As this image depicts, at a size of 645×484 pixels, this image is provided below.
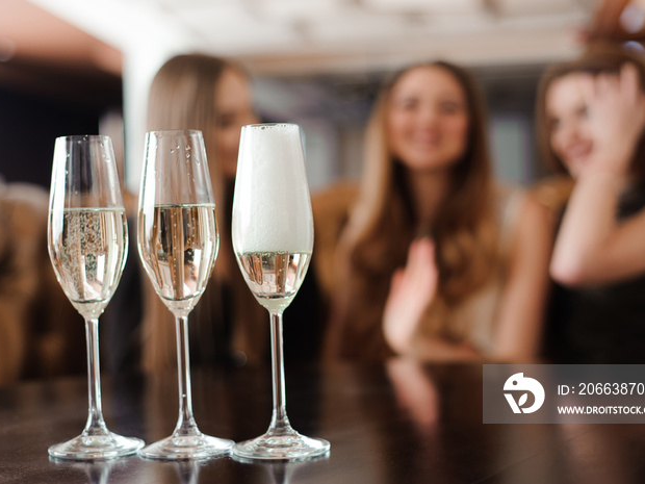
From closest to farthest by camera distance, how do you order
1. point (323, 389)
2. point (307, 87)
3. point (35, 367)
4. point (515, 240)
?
point (323, 389) → point (35, 367) → point (515, 240) → point (307, 87)

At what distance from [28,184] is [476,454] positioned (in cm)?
370

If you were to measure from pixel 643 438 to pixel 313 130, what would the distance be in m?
2.82

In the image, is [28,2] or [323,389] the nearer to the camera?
[323,389]

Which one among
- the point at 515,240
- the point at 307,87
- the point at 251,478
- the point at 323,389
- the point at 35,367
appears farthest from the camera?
the point at 307,87

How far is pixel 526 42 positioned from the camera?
10.8 feet

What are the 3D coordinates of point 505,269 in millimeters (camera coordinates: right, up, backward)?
(523, -77, -2138)

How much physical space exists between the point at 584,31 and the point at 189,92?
1686 mm

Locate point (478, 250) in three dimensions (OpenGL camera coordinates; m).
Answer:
(0.44, -0.02, -2.13)

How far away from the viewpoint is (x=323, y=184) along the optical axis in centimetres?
302

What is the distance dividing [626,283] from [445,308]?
50 centimetres

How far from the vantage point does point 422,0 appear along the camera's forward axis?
3870mm

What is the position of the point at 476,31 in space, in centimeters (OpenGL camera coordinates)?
(77, 104, -370)

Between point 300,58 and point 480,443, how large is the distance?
10.8 ft

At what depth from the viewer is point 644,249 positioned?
2.14 metres

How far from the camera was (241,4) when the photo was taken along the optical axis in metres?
3.98

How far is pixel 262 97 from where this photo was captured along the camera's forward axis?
3.20 metres

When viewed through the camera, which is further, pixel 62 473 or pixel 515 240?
pixel 515 240

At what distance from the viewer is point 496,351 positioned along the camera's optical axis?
206 centimetres

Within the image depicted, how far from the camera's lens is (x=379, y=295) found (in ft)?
7.03

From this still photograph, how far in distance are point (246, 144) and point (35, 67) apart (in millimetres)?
3823

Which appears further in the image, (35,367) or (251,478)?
(35,367)

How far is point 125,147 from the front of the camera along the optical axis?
410cm
